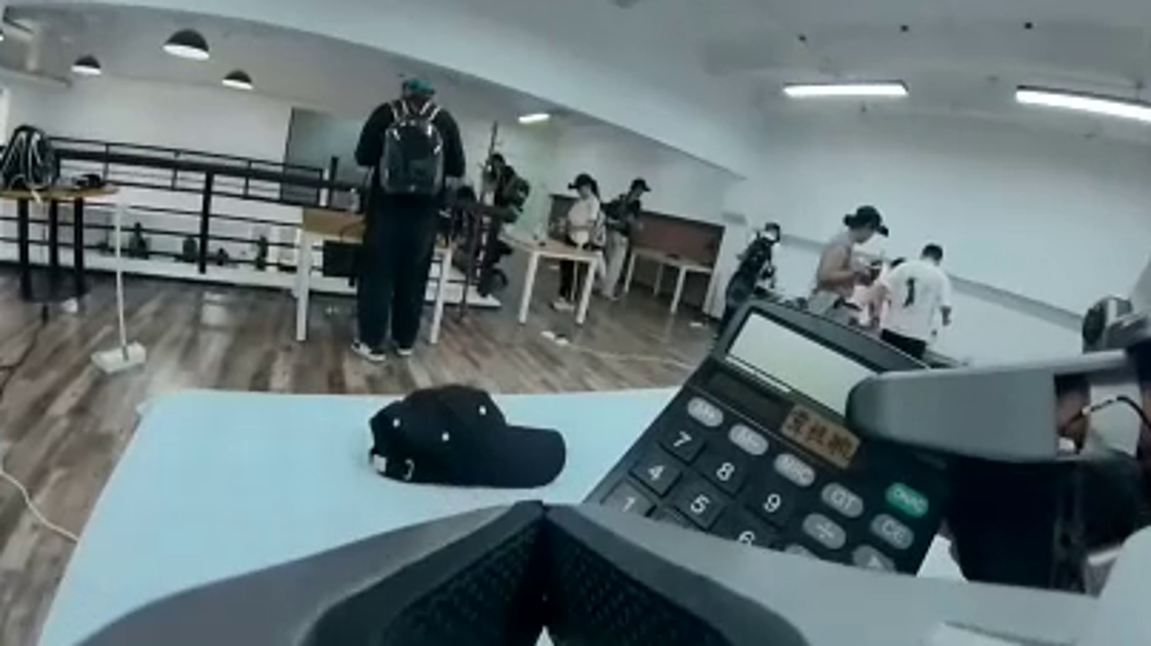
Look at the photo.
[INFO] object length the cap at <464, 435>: 271 millimetres
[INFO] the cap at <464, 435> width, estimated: 139 millimetres
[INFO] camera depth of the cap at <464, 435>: 537 millimetres
